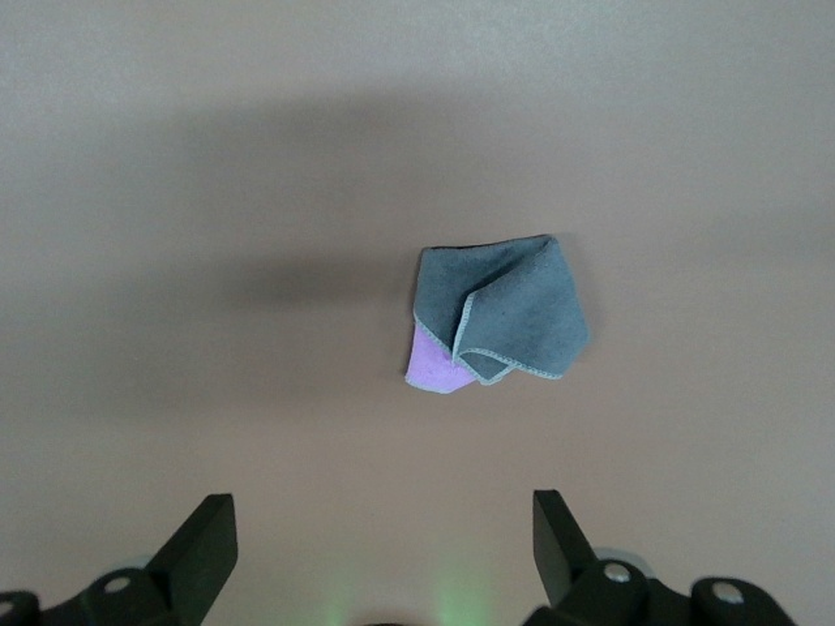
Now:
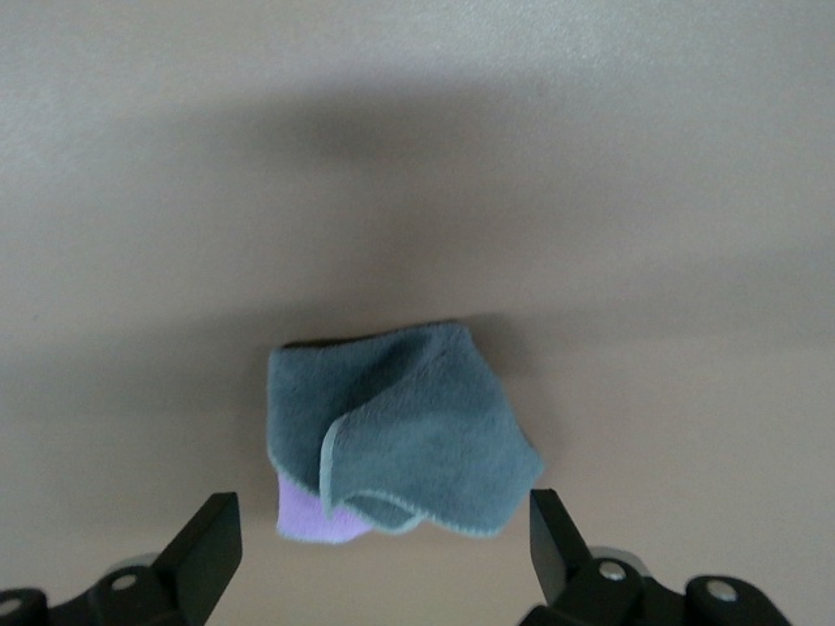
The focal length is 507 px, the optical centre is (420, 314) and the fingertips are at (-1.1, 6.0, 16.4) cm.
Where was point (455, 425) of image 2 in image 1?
[545, 299]
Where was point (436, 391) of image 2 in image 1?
[538, 275]
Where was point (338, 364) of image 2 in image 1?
[472, 259]
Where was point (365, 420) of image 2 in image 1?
[493, 291]
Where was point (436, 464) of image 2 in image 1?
[527, 328]
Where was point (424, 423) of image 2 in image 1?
[528, 296]
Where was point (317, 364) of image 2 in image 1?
[459, 258]
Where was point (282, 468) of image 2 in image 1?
[426, 329]
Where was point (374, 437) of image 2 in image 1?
[497, 303]
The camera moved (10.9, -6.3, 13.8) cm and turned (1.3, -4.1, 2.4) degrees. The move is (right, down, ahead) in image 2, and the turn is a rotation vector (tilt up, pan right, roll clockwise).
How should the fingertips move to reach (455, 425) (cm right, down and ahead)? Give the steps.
Same point in image 1: (545, 299)
Lens distortion: small
Without the rotation = (545, 299) rotated by (-1.3, 4.1, -2.4) degrees = (584, 304)
Disparity in x = 584 - 455 = 129 px
Pixels from centre = 584 - 420 = 164 px
Depth = (focal length × move right - pixels from centre × move ahead) / disparity = (507 × 10.9 - 164 × 13.8) / 129 = (5526.3 - 2263.2) / 129 = 3263.1 / 129 = 25.3 cm
Right of the camera = (x - centre x) × depth / focal length = (455 - 420) × 25.3 / 507 = 1.7 cm
Down from the camera = (y - centre y) × depth / focal length = (425 - 314) × 25.3 / 507 = 5.5 cm
From the fingertips = (right, down, depth) - fingertips = (1.7, 5.5, 25.3) - (-1.1, 6.0, 16.4) = (2.8, -0.5, 8.9) cm
Between the fingers? no
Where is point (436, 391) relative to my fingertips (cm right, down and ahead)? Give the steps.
Same point in image 1: (538, 275)
Lens distortion: small
Without the rotation = (538, 275) rotated by (-1.3, 4.1, -2.4) degrees = (575, 280)
Disparity in x = 575 - 436 = 139 px
Pixels from centre = 575 - 420 = 155 px
Depth = (focal length × move right - pixels from centre × move ahead) / disparity = (507 × 10.9 - 155 × 13.8) / 139 = (5526.3 - 2139) / 139 = 3387.3 / 139 = 24.4 cm
Right of the camera = (x - centre x) × depth / focal length = (436 - 420) × 24.4 / 507 = 0.8 cm
Down from the camera = (y - centre y) × depth / focal length = (391 - 314) × 24.4 / 507 = 3.7 cm
From the fingertips = (right, down, depth) - fingertips = (0.8, 3.7, 24.4) - (-1.1, 6.0, 16.4) = (1.9, -2.3, 8.0) cm
Between the fingers? no
